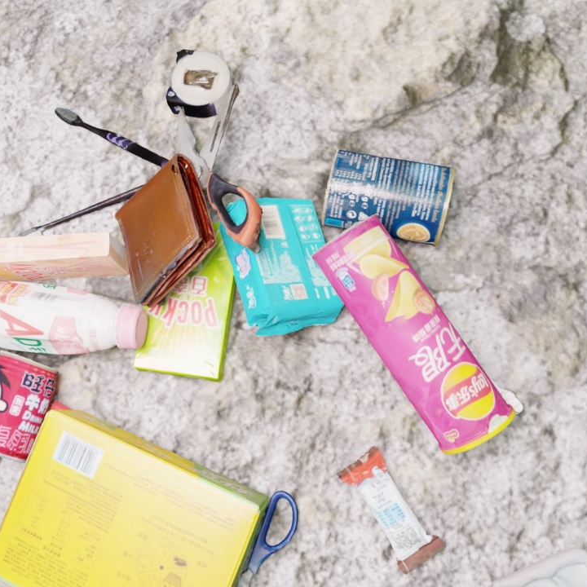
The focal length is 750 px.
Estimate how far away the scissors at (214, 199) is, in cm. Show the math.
Edge pixels: (236, 85), (163, 297)
Real span across the view ≈ 21.4 cm
Span in the image = sqrt((236 - 163)^2 + (297 - 85)^2) = 224 px
Depth = focal length * real span / span in the image = 750 * 21.4 / 224 = 71.7 cm
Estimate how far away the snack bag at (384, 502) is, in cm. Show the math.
Edge pixels: (356, 461), (425, 561)
Real span across the view ≈ 10.9 cm
Span in the image = sqrt((425 - 356)^2 + (561 - 461)^2) = 121 px
Depth = focal length * real span / span in the image = 750 * 10.9 / 121 = 67.6 cm
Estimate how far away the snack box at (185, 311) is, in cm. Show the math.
Edge pixels: (216, 222), (192, 378)
Real span across the view ≈ 15.6 cm
Span in the image = sqrt((216 - 192)^2 + (378 - 222)^2) = 158 px
Depth = focal length * real span / span in the image = 750 * 15.6 / 158 = 74.1 cm
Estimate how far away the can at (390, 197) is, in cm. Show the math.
Edge pixels: (326, 187), (448, 207)
Real span across the view ≈ 11.7 cm
Span in the image = sqrt((448 - 326)^2 + (207 - 187)^2) = 124 px
Depth = focal length * real span / span in the image = 750 * 11.7 / 124 = 70.8 cm
